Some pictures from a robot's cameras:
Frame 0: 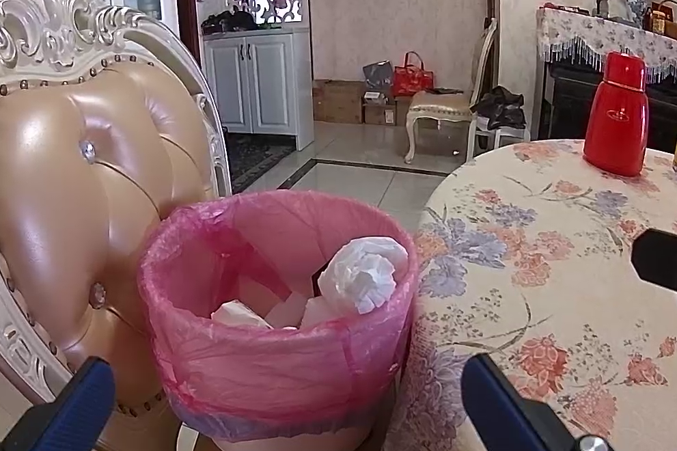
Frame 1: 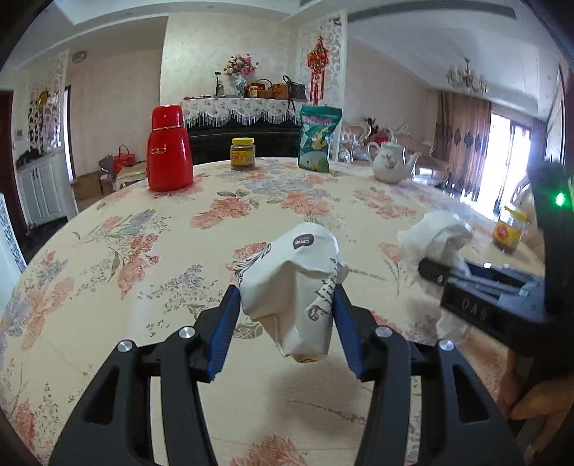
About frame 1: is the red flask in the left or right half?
left
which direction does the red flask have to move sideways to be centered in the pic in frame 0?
left
